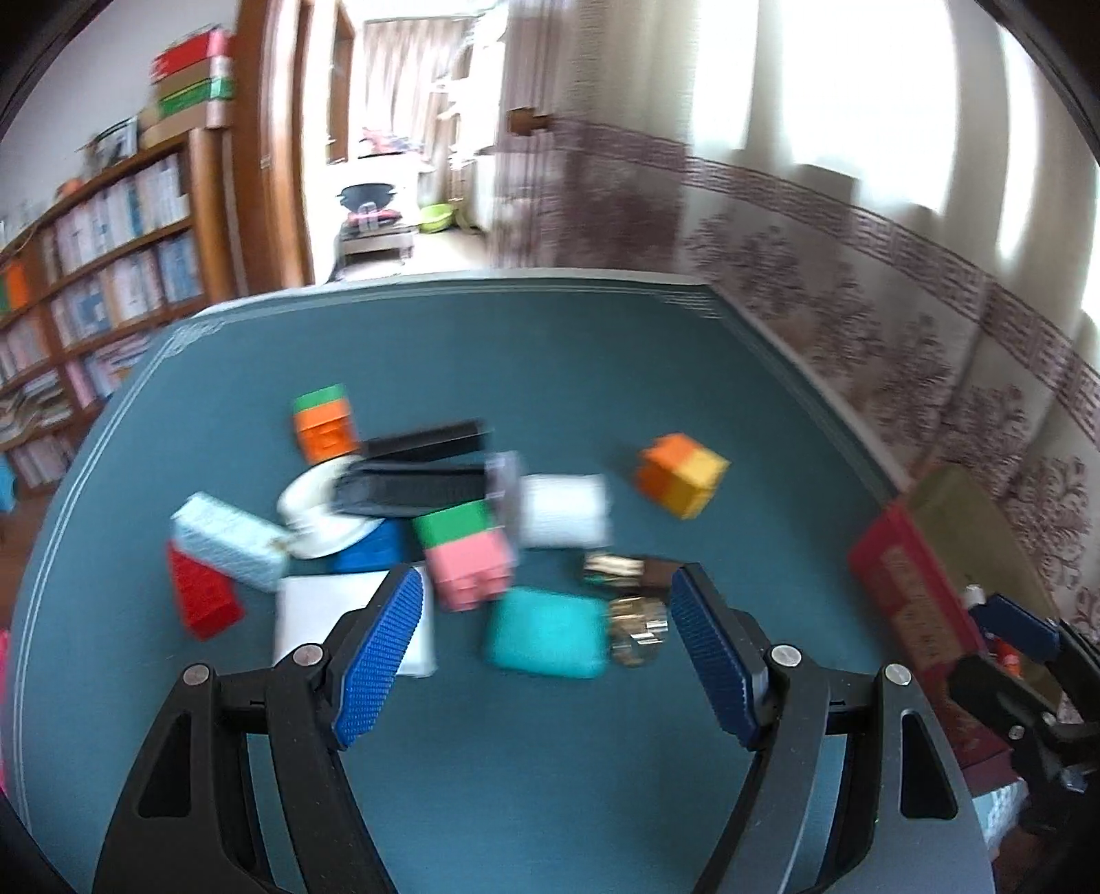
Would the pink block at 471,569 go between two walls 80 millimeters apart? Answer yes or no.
yes
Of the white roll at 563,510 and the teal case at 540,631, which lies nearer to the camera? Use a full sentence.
Of the white roll at 563,510 and the teal case at 540,631, the lower depth value goes to the teal case.
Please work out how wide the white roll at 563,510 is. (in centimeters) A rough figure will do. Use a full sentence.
The breadth of the white roll at 563,510 is about 4 centimeters.
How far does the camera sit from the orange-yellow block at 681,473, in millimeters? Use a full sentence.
The orange-yellow block at 681,473 appears at a camera distance of 237 millimeters.
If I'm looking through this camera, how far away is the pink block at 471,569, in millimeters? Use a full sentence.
The distance from the camera to the pink block at 471,569 is 182 millimeters.
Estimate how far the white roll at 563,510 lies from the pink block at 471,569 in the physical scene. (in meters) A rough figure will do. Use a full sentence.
The white roll at 563,510 lies at a distance from the pink block at 471,569 of about 0.05 meters.
